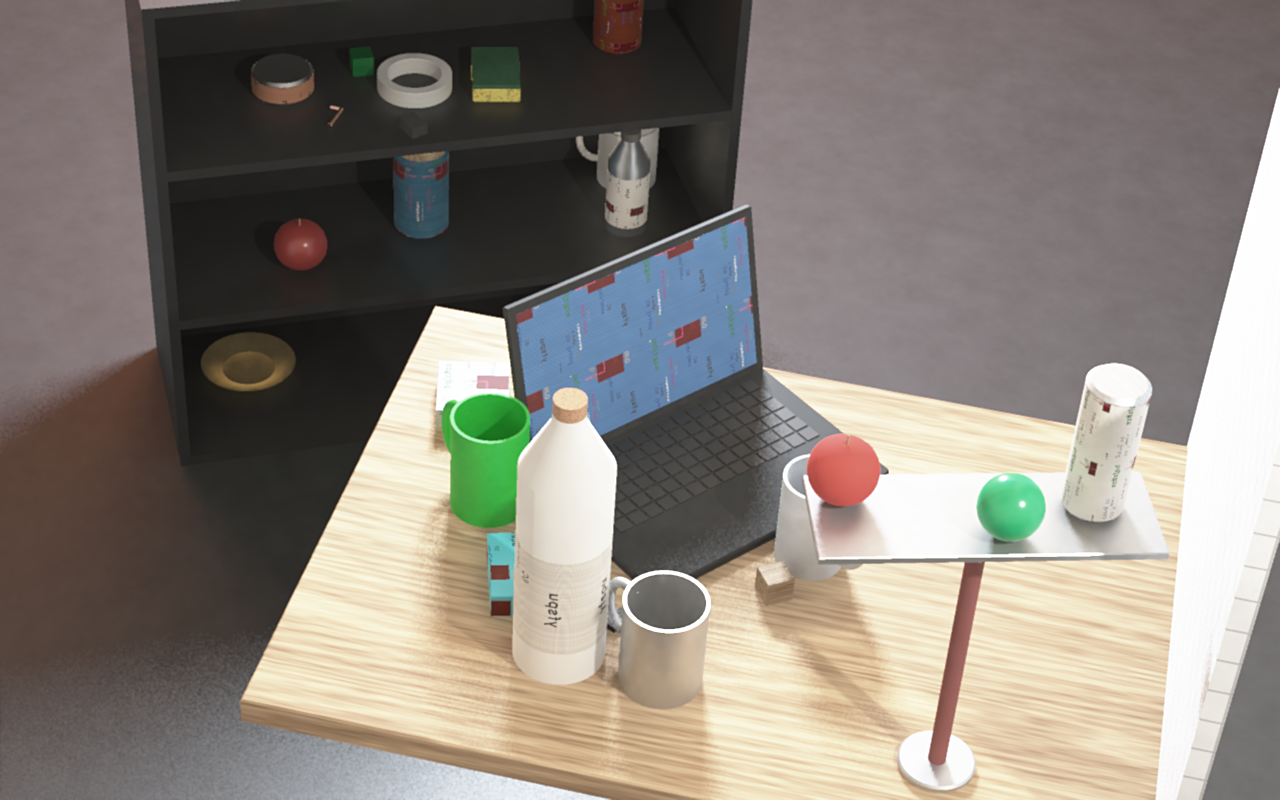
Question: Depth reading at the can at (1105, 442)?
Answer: 1.99 m

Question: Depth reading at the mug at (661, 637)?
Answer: 2.23 m

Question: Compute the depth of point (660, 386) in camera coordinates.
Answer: 2.58 m

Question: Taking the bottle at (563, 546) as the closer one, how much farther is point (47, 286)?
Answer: 1.69 m

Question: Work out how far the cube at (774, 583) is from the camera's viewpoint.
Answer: 2.38 m

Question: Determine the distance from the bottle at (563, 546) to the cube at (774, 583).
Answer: 0.28 m

